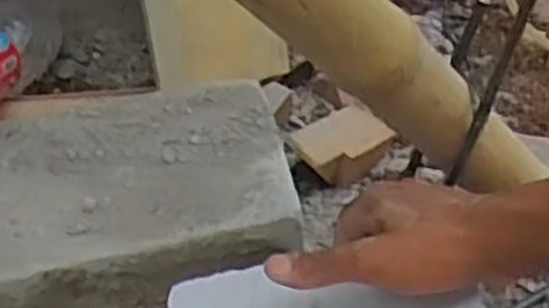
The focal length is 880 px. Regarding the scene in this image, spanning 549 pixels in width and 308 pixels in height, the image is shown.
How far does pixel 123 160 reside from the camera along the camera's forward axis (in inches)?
30.69

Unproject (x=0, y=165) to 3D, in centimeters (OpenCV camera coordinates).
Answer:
(-24.8, 1.0, 79.6)

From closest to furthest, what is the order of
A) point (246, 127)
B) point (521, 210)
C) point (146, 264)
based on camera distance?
point (521, 210) < point (146, 264) < point (246, 127)

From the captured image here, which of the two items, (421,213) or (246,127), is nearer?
(421,213)

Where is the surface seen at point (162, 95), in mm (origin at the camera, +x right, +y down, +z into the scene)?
(-106, -56, 832)

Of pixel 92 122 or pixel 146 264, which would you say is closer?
pixel 146 264

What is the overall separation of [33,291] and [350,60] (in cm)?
35.2

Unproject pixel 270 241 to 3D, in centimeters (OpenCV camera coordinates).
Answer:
(-0.3, 7.1, 72.2)

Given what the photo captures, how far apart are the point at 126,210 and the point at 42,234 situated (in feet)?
0.23

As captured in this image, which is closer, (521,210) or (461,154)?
(521,210)

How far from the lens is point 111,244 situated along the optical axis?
2.330 ft

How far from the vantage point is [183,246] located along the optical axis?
70.3 centimetres

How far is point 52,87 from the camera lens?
99.8cm

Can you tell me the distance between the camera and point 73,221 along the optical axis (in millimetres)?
735

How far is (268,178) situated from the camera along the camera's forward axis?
0.74 meters

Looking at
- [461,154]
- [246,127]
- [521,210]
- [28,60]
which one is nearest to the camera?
[521,210]

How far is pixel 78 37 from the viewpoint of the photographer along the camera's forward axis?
101.0 centimetres

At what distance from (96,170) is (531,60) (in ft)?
1.64

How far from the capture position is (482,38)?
990mm

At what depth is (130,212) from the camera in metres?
0.73

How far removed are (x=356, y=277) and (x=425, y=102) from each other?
122 mm

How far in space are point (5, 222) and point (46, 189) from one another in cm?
4.6

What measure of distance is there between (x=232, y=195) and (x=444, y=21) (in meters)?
0.45
